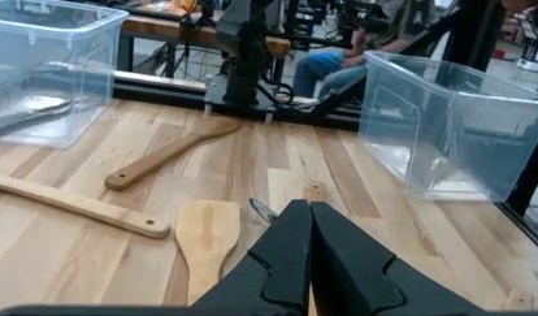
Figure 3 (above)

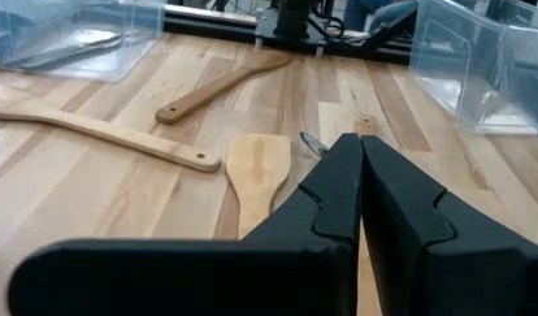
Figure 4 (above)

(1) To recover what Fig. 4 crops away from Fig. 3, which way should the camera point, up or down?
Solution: up
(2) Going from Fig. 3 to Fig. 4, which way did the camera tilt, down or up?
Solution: down
